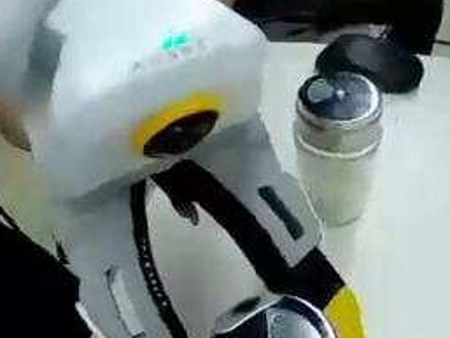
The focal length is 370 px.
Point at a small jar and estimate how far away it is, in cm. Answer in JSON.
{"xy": [324, 130], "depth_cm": 16.8}
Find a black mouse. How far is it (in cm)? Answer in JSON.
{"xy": [394, 69], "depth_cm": 30.3}
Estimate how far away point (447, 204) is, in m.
0.237
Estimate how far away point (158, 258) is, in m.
0.216
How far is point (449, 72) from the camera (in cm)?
32.5
